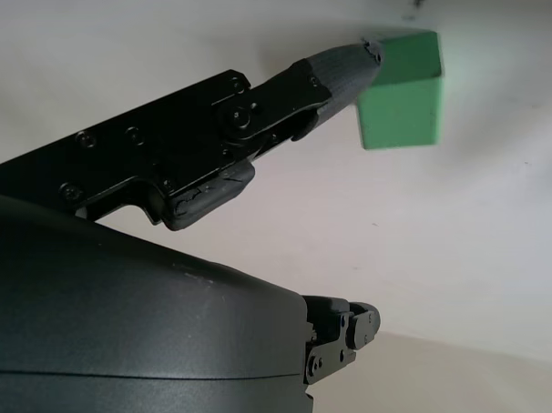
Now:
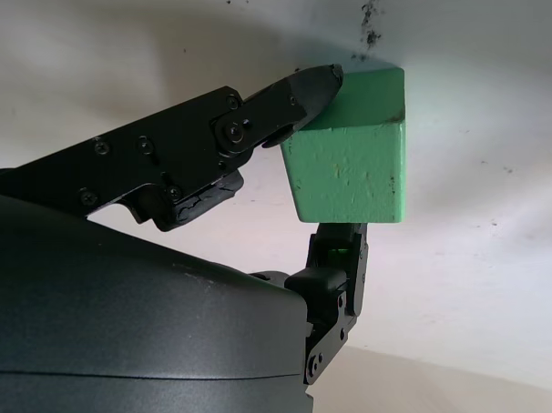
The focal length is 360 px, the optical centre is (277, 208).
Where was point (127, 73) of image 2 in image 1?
[229, 53]
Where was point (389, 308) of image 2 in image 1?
[434, 275]
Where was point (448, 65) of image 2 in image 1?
[476, 19]
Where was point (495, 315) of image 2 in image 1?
[536, 272]
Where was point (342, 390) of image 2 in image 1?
[390, 376]
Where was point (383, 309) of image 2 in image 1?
[428, 277]
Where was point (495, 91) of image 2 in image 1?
[514, 37]
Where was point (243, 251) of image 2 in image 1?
[301, 221]
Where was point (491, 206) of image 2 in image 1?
[520, 145]
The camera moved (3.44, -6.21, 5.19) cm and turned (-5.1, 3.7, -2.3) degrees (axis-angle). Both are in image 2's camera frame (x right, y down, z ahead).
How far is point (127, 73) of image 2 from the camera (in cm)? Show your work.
Match in image 1: (229, 53)
Lens distortion: small
With the camera's turn undone = (229, 53) rotated by (5.1, -3.7, 2.3) degrees = (210, 9)
Shift in x = 210 - 127 = 83 px
Pixels from centre = 210 - 277 = -67 px
Depth = (focal length * move right - pixels from centre * move ahead) / shift = (360 * 3.44 - (-67) * 5.19) / 83 = (1238.4 - (-347.73)) / 83 = 1586.13 / 83 = 19.1 cm
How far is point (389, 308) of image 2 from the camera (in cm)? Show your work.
Match in image 1: (434, 275)
Lens distortion: small
With the camera's turn undone = (434, 275) rotated by (5.1, -3.7, 2.3) degrees = (403, 247)
Shift in y = 247 - 308 = -61 px
Pixels from centre = 247 - 208 = 39 px
Depth = (focal length * move down - pixels from centre * move ahead) / shift = (360 * (-6.21) - 39 * 5.19) / (-61) = (-2235.6 - 202.41) / (-61) = -2438.01 / (-61) = 40.0 cm
